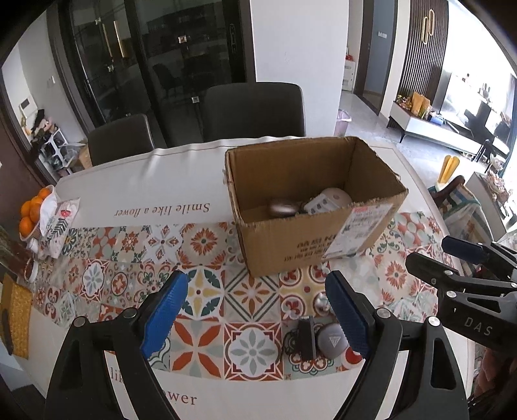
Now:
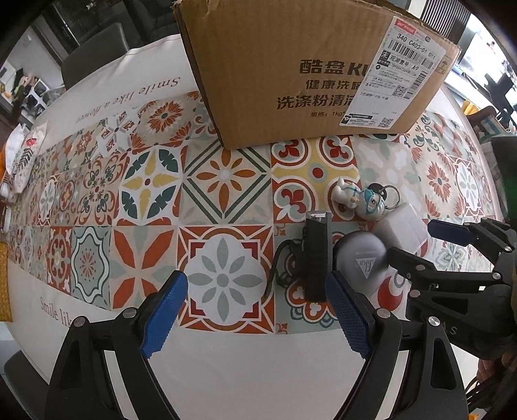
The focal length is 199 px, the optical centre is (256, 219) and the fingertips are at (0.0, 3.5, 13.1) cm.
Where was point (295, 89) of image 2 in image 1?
[294, 253]
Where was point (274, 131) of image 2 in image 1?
[281, 268]
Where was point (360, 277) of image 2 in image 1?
[330, 346]
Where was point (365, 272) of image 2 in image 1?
[334, 344]
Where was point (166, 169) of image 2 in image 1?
[212, 285]
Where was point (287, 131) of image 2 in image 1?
[289, 266]
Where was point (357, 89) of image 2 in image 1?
[330, 244]
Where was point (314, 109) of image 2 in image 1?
[305, 257]
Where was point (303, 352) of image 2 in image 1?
[300, 390]
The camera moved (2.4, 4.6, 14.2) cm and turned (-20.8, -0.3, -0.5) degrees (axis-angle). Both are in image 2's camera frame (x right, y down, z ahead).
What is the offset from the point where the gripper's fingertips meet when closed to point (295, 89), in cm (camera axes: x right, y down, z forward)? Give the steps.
Same point in image 1: (294, 253)
Lens distortion: too large to triangulate
Depth by eye: about 12.2 cm
Right of the camera: about 2.8 cm
Down from the camera: about -9.6 cm
From the fingertips = (right, down, depth) - fingertips = (2.8, -9.6, 12.2) - (0.0, 3.5, 13.1) = (2.8, -13.1, -0.9) cm
Would the fingertips close on that exact spot? no
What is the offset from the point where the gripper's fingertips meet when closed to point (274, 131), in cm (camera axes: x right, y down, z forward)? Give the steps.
Same point in image 1: (281, 268)
Lens distortion: too large to triangulate
Depth by eye: about 16.9 cm
Right of the camera: about 1.6 cm
Down from the camera: about -8.1 cm
From the fingertips = (right, down, depth) - fingertips = (1.6, -8.1, 16.9) - (0.0, 3.5, 13.1) = (1.6, -11.6, 3.8) cm
Would the fingertips close on that exact spot? no
